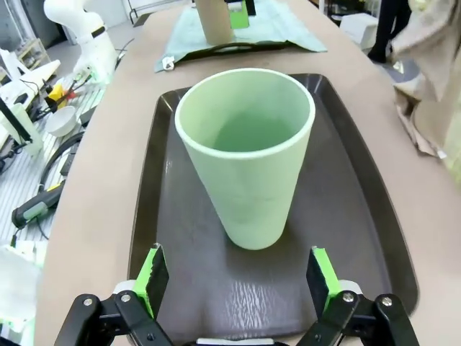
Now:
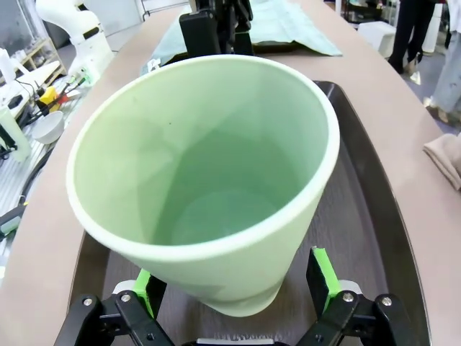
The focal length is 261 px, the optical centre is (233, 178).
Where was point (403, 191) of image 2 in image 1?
[378, 152]
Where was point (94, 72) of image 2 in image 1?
[100, 69]
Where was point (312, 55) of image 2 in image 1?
[302, 52]
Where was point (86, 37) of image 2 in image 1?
[93, 36]
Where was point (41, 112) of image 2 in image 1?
[49, 108]
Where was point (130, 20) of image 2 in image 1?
[118, 18]
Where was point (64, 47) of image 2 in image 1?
[51, 47]
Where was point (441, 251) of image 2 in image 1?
[410, 194]
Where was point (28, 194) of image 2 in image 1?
[46, 183]
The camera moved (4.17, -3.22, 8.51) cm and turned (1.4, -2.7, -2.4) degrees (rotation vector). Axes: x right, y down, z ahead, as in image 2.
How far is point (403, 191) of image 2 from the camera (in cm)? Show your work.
Match in image 1: (378, 152)
Lens distortion: too large to triangulate
Estimated depth ≈ 23.0 cm
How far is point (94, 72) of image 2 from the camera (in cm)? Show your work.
Match in image 1: (100, 69)
Lens distortion: too large to triangulate
Estimated depth ≈ 73.0 cm
